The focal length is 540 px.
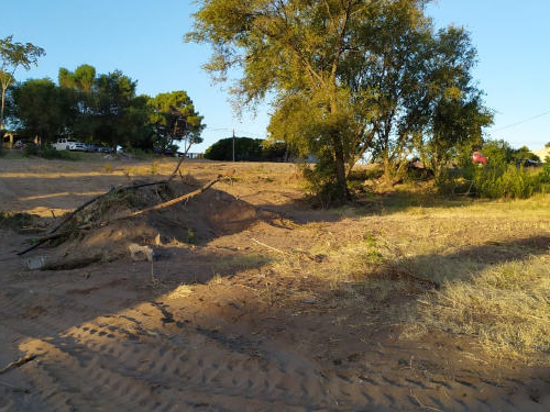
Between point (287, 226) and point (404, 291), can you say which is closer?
point (404, 291)

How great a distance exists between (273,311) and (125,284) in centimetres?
220

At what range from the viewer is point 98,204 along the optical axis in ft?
35.0

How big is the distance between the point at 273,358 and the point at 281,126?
1424cm

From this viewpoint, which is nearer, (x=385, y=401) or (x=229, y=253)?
(x=385, y=401)

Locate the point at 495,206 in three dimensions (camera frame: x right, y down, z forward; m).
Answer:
(7.78, 0.00, 18.81)

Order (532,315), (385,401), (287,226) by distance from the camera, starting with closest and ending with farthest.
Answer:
(385,401) < (532,315) < (287,226)

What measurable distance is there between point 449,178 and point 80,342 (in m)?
20.8

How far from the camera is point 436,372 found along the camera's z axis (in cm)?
387

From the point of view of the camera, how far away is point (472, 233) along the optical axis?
10.7 meters

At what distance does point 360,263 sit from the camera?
7481mm

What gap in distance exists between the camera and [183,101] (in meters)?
59.4

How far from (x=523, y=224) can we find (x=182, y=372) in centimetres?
1000

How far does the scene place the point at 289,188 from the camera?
76.8 ft

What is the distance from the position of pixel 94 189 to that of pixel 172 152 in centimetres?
2988

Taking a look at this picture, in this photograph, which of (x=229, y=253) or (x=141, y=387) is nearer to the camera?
(x=141, y=387)

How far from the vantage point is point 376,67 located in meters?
19.6

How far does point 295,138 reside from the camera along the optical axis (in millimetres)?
17444

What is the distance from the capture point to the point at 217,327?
198 inches

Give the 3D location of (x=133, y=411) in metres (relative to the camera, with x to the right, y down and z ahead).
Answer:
(-0.89, 1.29, 3.39)

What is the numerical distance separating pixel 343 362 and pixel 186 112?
5652 cm

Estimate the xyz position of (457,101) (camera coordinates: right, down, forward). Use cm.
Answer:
(668, -383, 1958)

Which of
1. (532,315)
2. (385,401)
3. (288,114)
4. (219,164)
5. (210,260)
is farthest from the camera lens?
(219,164)
